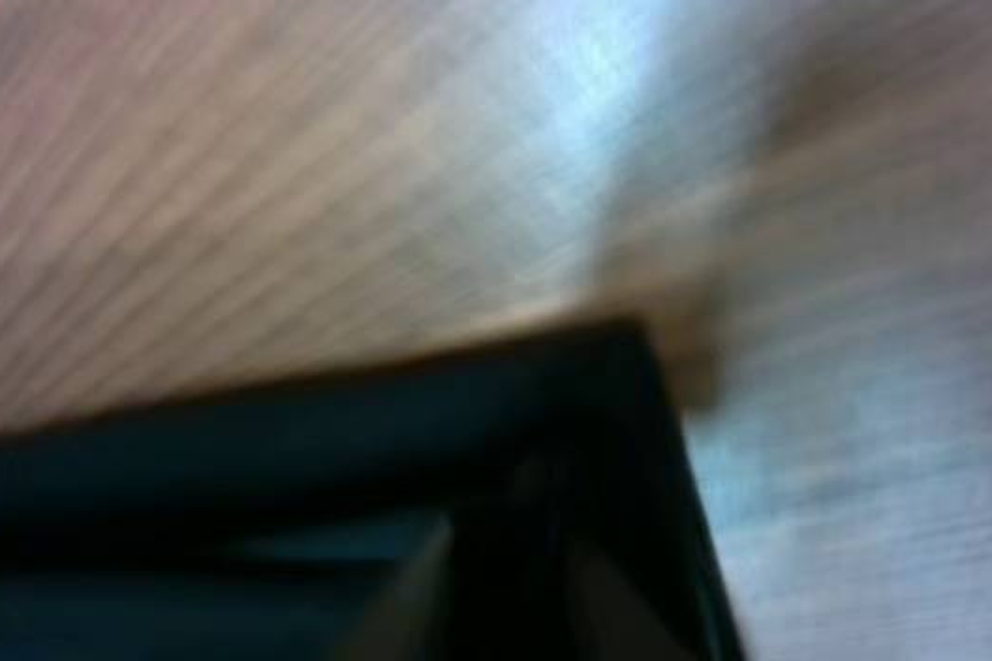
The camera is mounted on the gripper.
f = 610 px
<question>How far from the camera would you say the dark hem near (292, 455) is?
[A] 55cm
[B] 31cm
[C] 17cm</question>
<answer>C</answer>
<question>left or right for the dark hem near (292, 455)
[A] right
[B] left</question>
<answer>B</answer>
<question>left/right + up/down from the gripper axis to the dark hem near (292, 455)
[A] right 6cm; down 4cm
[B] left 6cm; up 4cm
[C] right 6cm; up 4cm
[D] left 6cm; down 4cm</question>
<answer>D</answer>
